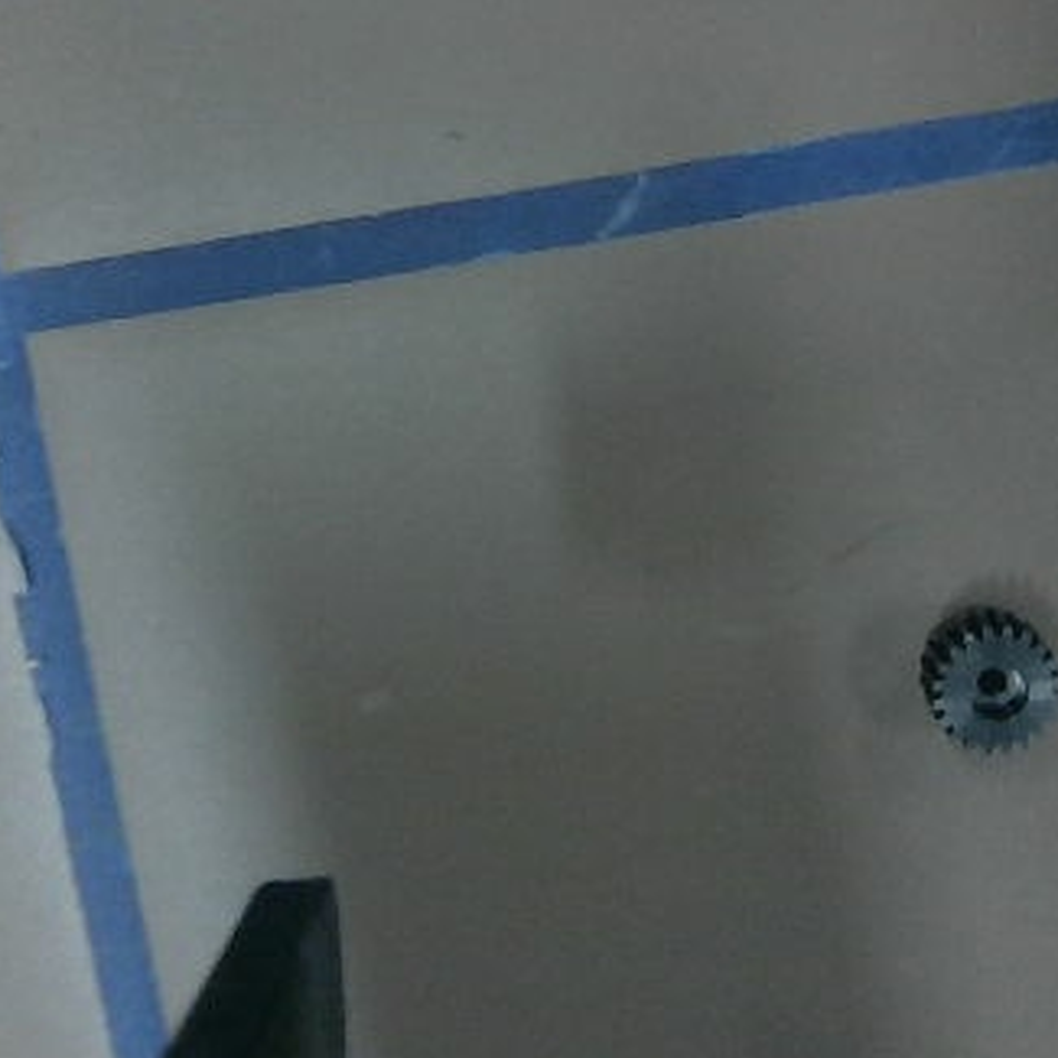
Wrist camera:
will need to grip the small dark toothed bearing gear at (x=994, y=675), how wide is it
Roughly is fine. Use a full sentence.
To grasp the small dark toothed bearing gear at (x=994, y=675), the gripper must open about 2 cm.

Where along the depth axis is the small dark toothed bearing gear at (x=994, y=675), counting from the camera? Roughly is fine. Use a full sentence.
The z-distance from the camera to the small dark toothed bearing gear at (x=994, y=675) is 25 cm.

